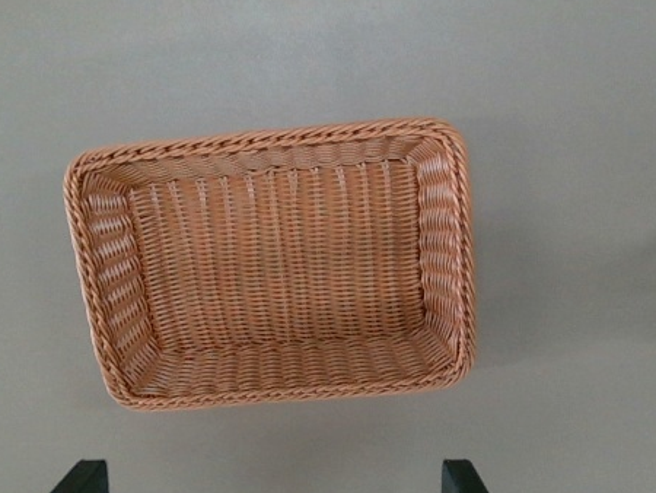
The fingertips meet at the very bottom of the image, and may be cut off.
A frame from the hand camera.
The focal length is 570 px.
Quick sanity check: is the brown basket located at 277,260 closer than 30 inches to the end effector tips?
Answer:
Yes
